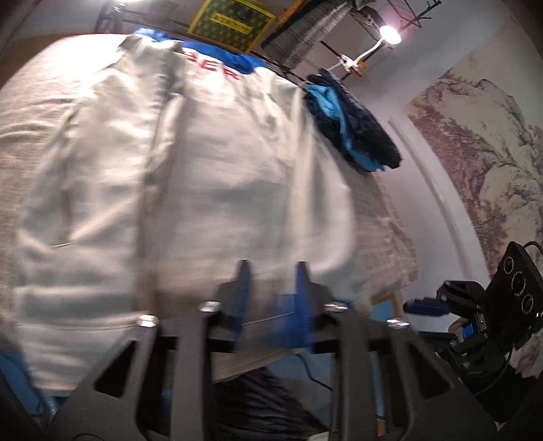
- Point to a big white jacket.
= (176, 176)
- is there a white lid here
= no
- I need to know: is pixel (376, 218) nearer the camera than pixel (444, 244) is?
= yes
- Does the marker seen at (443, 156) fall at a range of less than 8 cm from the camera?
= marker not visible
